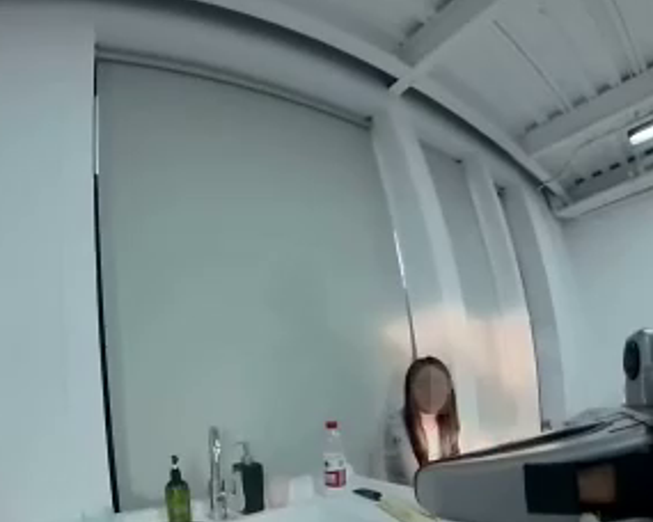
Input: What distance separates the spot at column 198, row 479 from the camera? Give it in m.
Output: 0.941
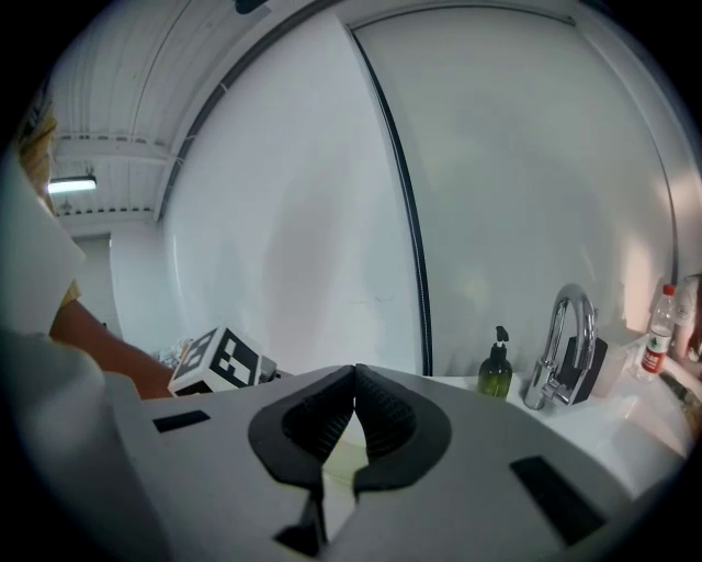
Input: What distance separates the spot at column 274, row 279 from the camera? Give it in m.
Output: 0.536
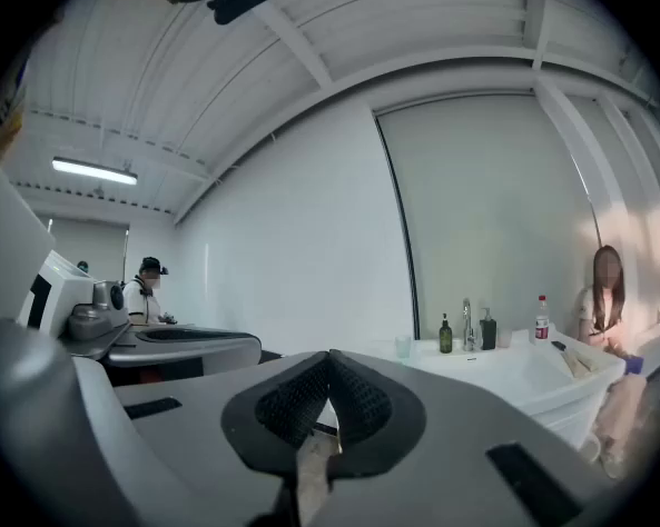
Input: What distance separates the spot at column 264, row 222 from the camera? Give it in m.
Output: 1.496
